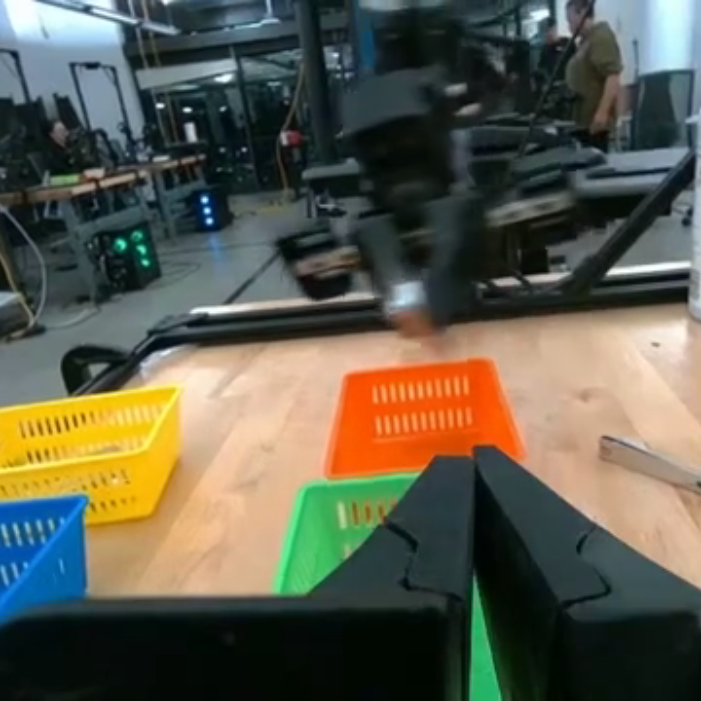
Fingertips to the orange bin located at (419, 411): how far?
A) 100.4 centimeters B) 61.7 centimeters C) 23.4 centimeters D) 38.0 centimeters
D) 38.0 centimeters
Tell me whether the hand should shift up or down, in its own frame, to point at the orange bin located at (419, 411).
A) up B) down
B) down
